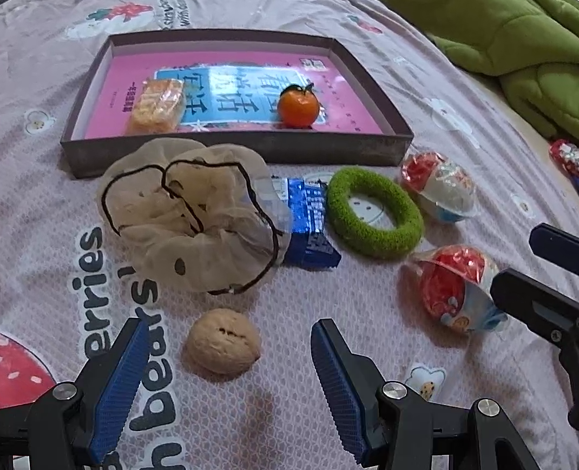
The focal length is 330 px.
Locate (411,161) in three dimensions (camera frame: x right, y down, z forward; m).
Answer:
(0.102, -0.059, 0.258)

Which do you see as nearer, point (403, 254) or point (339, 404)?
point (339, 404)

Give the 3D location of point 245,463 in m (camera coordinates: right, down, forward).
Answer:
(-0.016, 0.107, 0.130)

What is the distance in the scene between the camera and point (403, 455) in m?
0.058

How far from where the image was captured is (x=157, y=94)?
25.5 centimetres

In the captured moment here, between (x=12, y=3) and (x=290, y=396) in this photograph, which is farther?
(x=12, y=3)

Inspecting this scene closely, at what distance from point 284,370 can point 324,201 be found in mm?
105

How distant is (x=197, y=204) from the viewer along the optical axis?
17.6cm

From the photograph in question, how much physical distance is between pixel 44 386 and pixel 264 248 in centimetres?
13.9

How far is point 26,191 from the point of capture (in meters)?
0.191

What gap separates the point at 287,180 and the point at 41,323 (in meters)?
0.178

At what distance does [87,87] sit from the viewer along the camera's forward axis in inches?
10.17

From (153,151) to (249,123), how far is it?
0.134 m

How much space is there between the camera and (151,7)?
0.452 m

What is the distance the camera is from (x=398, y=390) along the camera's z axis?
0.079 metres

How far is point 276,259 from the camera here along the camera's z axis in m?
0.160

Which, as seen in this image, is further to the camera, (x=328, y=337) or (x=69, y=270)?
(x=69, y=270)

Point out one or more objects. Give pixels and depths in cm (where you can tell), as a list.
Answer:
- beige mesh bag [183, 214]
- green blanket [524, 30]
- blue snack packet [307, 225]: 19.3 cm
- shallow dark tray [347, 149]: 27.5 cm
- small orange [296, 107]: 28.5 cm
- walnut [221, 341]: 14.2 cm
